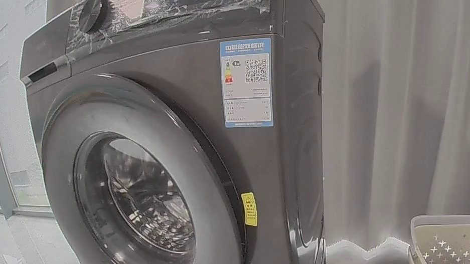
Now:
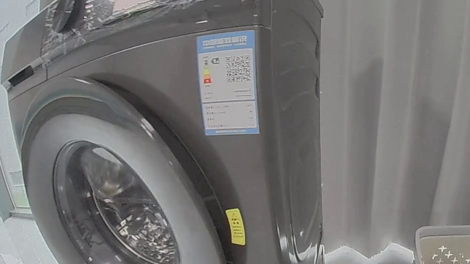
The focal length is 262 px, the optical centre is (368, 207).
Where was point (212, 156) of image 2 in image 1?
[230, 146]
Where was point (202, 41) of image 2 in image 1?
[224, 46]
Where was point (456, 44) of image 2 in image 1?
[449, 47]
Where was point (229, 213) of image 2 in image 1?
[245, 197]
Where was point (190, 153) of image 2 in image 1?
[211, 143]
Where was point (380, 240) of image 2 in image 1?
[378, 233]
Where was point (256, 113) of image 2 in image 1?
[271, 109]
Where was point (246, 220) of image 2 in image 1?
[259, 203]
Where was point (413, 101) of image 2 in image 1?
[409, 100]
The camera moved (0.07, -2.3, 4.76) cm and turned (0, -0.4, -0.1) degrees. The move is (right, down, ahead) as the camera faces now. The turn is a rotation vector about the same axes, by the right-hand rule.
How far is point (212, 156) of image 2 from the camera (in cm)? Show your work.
In image 1: (230, 146)
Lens distortion: too large to triangulate
Depth ~ 28.3 cm
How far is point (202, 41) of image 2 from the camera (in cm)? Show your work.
In image 1: (224, 46)
Lens distortion: too large to triangulate
Depth ~ 22.0 cm
